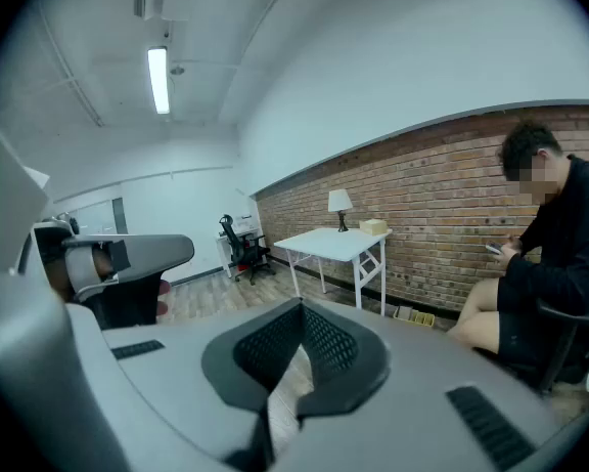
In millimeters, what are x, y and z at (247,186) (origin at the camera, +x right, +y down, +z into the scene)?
(-982, -1016, 3080)

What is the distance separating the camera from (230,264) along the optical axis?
304.4 cm

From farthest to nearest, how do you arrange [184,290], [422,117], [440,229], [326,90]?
[184,290]
[326,90]
[440,229]
[422,117]

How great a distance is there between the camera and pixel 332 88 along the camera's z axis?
97.4cm

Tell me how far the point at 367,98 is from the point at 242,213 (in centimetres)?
302.5

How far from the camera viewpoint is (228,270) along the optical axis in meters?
2.707

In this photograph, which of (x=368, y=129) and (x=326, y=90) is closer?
(x=368, y=129)

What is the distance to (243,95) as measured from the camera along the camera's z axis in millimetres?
2028

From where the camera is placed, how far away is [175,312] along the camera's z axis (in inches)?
68.05

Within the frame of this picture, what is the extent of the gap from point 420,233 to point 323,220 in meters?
1.025

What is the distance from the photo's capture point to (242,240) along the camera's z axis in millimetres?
2741

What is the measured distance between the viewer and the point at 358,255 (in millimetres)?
805

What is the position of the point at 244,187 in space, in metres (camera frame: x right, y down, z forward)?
(-1.097, -1.042, 3.226)

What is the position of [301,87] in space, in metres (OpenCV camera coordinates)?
(0.045, -1.577, 1.236)

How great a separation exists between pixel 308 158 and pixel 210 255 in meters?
2.693

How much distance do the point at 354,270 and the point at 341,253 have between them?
5.58 inches

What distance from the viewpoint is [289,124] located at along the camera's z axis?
5.103 feet

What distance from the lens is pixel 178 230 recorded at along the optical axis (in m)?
2.630

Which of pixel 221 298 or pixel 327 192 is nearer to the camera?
pixel 327 192

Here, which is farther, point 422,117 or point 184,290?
point 184,290

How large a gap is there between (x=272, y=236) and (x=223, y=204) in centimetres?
124.3

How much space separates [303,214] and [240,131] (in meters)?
2.410

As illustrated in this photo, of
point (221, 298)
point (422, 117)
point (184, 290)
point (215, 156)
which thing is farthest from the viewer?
point (215, 156)
